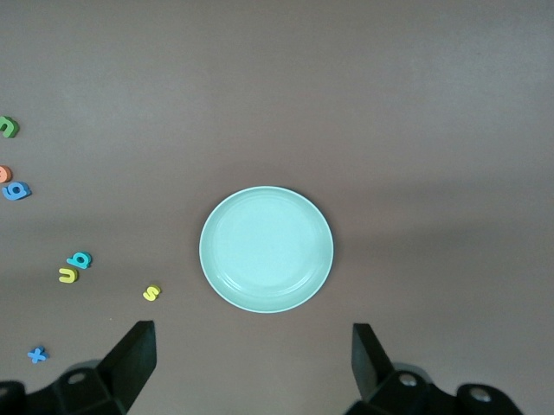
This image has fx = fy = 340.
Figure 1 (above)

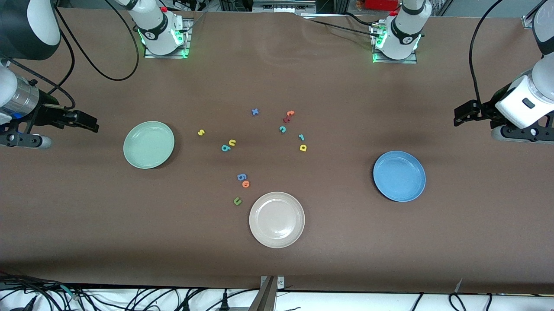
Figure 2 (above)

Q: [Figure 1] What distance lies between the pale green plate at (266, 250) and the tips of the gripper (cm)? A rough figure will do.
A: 35 cm
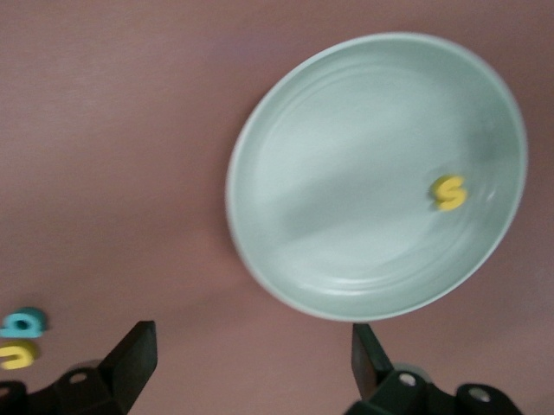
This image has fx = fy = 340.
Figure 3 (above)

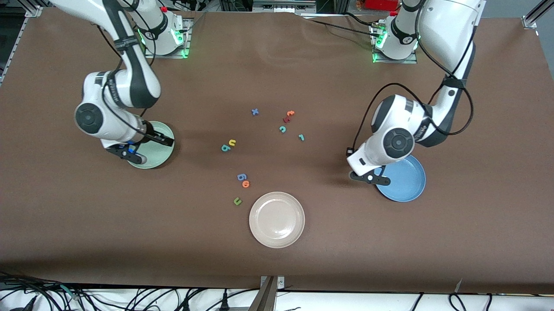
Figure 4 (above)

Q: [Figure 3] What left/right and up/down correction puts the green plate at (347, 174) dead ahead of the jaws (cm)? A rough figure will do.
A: right 6 cm, up 8 cm
